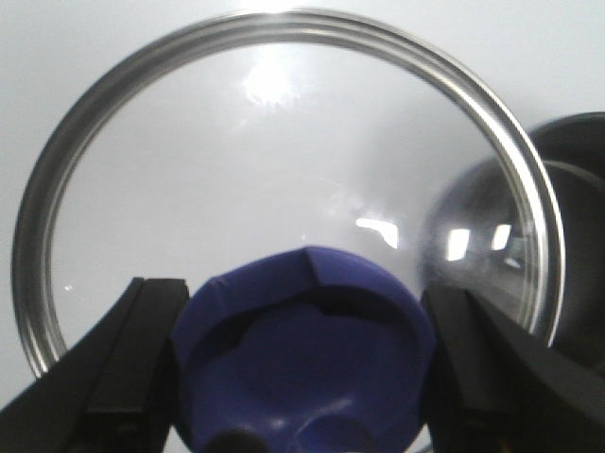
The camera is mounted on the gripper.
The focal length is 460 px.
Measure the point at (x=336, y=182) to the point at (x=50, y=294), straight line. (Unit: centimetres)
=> 21.0 centimetres
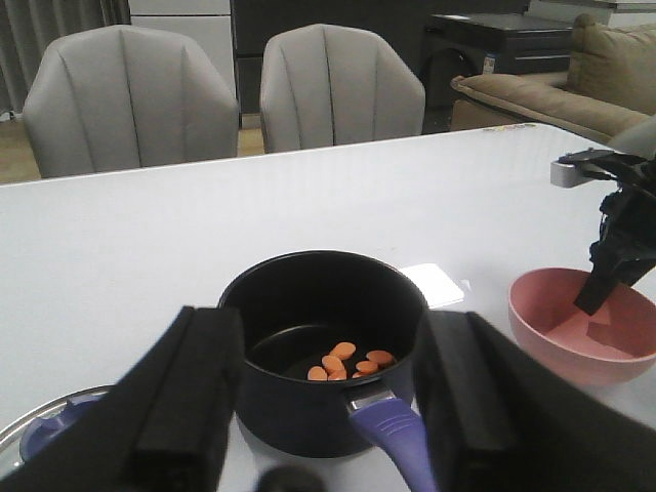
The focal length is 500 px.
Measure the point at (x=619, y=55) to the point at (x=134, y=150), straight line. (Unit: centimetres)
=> 166.6 centimetres
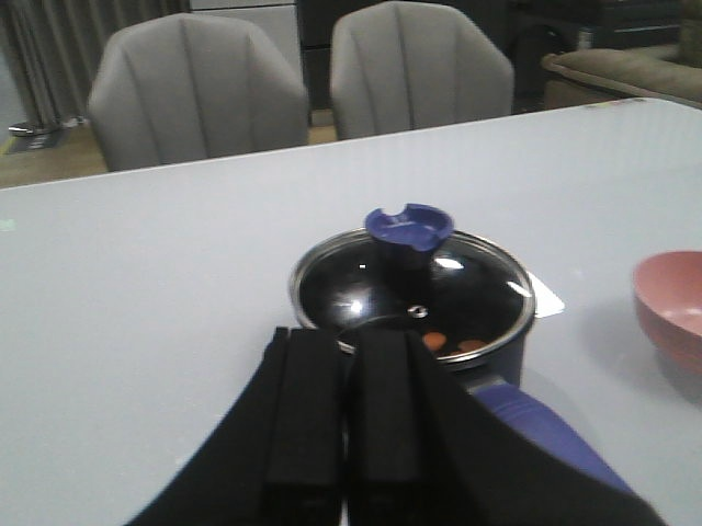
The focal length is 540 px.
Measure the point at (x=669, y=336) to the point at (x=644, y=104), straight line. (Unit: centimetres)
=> 81.7 centimetres
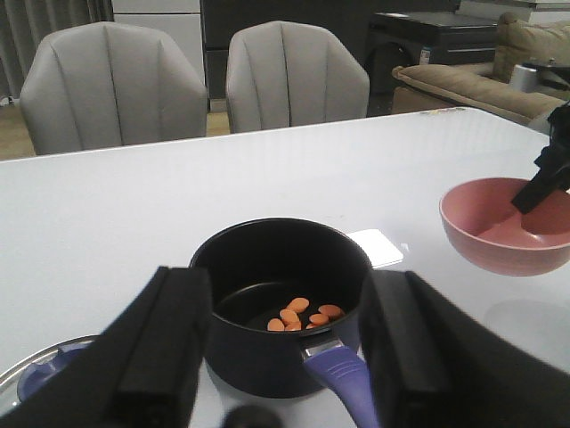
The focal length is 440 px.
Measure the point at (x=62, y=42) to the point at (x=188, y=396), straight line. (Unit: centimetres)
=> 132.4 centimetres
